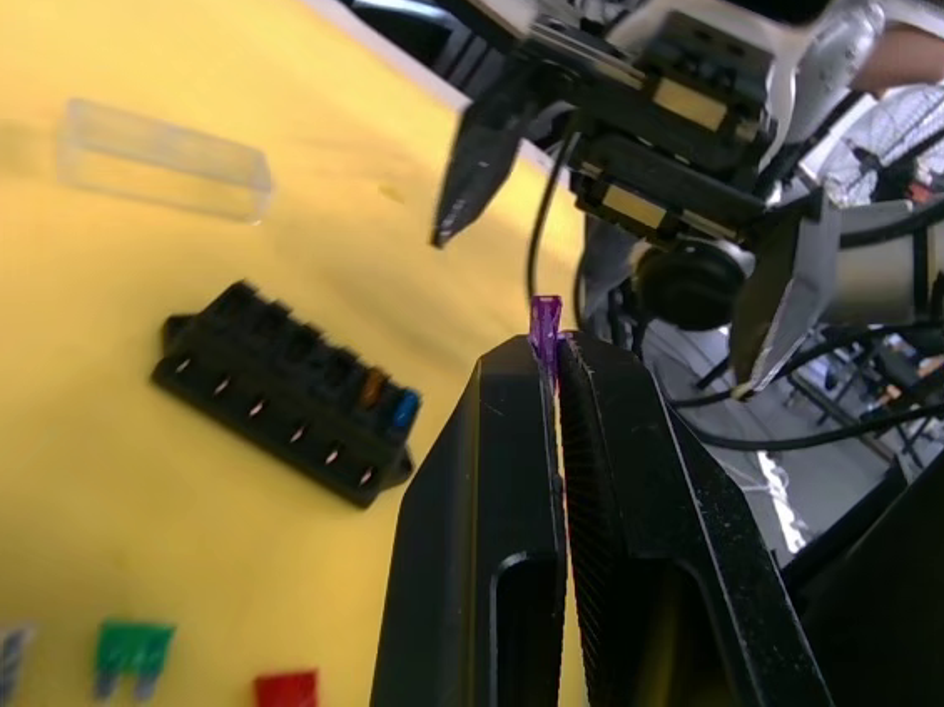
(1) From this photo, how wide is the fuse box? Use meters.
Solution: around 0.046 meters
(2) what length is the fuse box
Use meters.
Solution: around 0.106 meters
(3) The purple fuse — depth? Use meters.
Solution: around 0.101 meters
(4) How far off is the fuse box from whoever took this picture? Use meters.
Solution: around 0.231 meters
